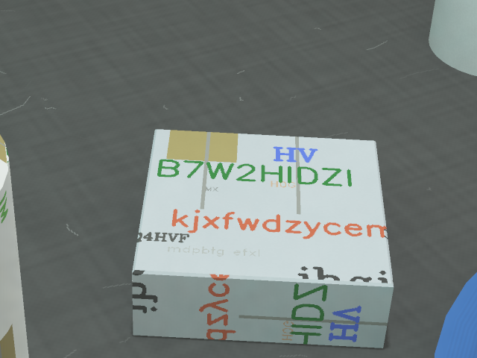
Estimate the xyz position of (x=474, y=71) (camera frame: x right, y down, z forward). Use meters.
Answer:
(0.107, -0.049, 0.499)

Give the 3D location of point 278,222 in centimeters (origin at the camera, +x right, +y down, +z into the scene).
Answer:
(1.3, 1.4, 36.3)

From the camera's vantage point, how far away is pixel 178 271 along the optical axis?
342 millimetres

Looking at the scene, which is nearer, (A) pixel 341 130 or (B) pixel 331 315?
(B) pixel 331 315

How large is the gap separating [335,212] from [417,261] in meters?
0.045

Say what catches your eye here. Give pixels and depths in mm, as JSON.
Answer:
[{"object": "box", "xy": [262, 241], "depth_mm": 355}]

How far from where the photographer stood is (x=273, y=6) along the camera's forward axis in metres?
0.545

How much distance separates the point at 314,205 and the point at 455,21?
0.532 ft

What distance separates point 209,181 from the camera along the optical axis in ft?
1.246

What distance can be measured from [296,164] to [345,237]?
0.042 meters

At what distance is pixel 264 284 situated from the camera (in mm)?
343

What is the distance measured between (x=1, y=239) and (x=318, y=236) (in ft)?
0.467

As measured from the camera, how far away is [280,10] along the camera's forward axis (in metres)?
0.542

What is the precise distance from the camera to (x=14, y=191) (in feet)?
1.367

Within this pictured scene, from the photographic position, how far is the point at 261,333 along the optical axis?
0.356 metres

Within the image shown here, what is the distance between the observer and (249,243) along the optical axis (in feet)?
1.162

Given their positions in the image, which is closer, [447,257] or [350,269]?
[350,269]

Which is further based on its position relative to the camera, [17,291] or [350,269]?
[350,269]
